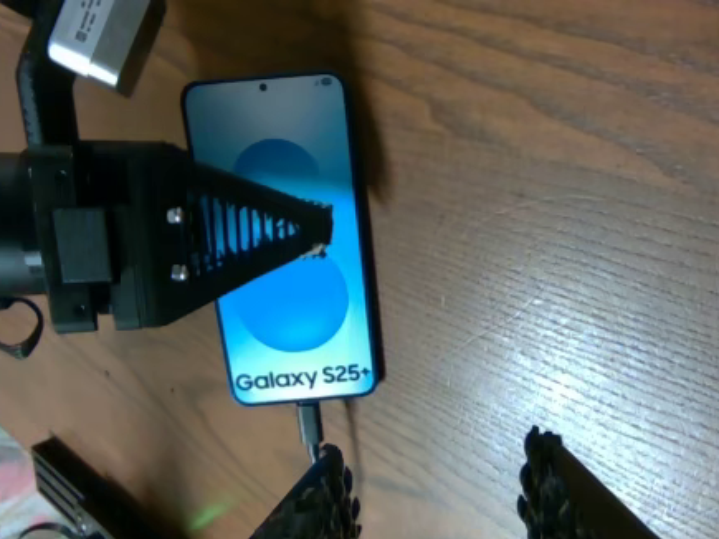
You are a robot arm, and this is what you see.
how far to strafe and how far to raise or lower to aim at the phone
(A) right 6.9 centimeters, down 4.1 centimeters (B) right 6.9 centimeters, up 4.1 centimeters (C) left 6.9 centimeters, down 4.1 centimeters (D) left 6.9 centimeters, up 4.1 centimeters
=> D
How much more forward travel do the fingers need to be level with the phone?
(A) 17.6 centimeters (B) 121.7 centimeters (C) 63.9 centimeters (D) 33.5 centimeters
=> A
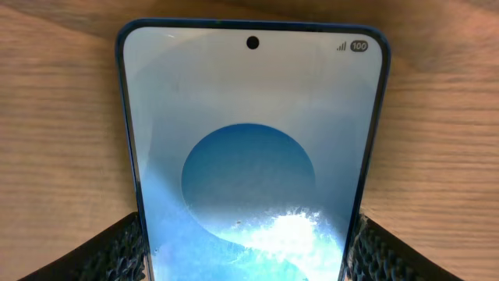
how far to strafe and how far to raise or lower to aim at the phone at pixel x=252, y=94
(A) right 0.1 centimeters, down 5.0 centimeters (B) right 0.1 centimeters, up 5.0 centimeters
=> B
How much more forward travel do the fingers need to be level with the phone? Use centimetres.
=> 0.8 centimeters
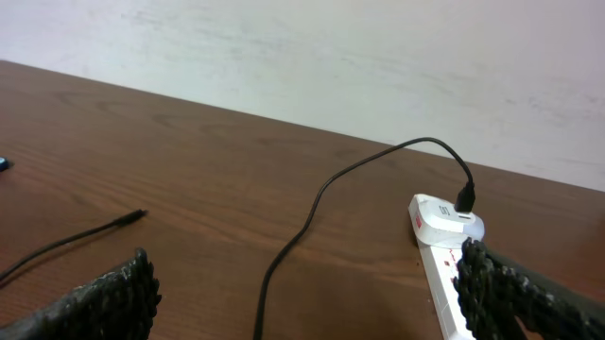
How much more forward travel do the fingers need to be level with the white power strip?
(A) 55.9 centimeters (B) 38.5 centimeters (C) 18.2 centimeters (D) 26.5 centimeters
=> C
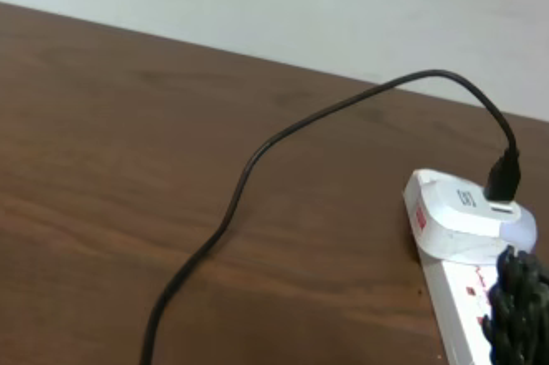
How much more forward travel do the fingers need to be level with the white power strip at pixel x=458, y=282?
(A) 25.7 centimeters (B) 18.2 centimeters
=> B
